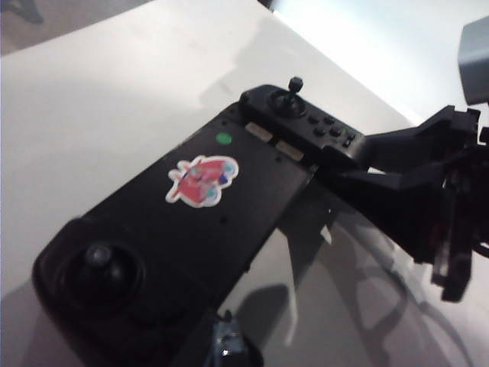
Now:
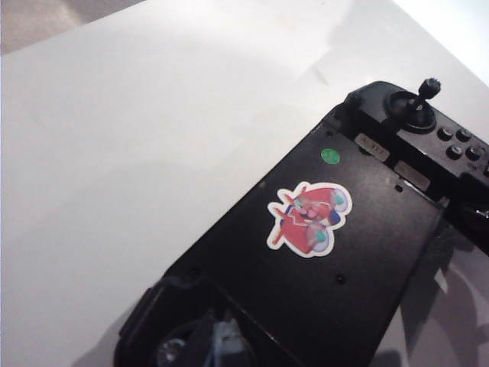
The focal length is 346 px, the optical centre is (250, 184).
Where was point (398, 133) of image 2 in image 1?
[277, 119]
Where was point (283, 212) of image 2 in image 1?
[180, 177]
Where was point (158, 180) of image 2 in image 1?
[81, 162]
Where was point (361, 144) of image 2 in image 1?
[250, 130]
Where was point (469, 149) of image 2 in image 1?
[332, 129]
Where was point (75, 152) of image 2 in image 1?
[10, 142]
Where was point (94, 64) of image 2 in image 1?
[29, 78]
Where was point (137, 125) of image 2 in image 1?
[65, 122]
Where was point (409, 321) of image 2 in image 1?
[297, 263]
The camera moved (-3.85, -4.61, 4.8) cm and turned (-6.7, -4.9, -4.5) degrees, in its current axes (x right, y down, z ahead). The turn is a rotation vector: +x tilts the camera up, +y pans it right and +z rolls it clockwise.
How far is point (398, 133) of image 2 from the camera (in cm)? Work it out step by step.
Match in image 1: (277, 119)
Lens distortion: small
With the camera's turn undone = (277, 119) rotated by (6.7, 4.9, 4.5) degrees = (315, 79)
Parallax in x = 315 - 398 = -83 px
Pixels from centre = 315 - 250 = 65 px
Depth = (focal length × move right - pixels from centre × move ahead) / parallax = (346 × (-3.85) - 65 × 4.8) / (-83) = (-1332.1 - 312) / (-83) = -1644.1 / (-83) = 19.8 cm
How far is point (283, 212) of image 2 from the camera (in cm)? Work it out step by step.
Match in image 1: (180, 177)
Lens distortion: small
With the camera's turn undone = (180, 177) rotated by (6.7, 4.9, 4.5) degrees = (212, 132)
Parallax in y = 132 - 212 = -80 px
Pixels from centre = 132 - 184 = -52 px
Depth = (focal length × move down - pixels from centre × move ahead) / parallax = (346 × (-4.61) - (-52) × 4.8) / (-80) = (-1595.06 - (-249.6)) / (-80) = -1345.46 / (-80) = 16.8 cm
